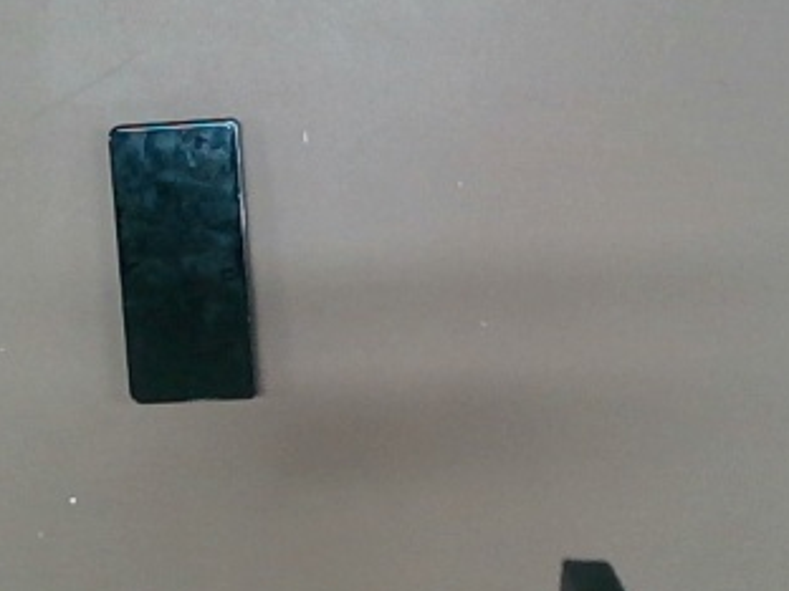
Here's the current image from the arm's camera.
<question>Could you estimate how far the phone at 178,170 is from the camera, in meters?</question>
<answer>0.539</answer>
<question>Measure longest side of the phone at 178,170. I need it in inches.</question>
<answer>6.2</answer>
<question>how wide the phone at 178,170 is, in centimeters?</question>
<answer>7.1</answer>
